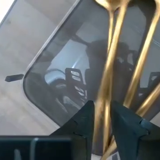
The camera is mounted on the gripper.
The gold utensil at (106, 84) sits 0.023 metres from the gripper's fingertips.
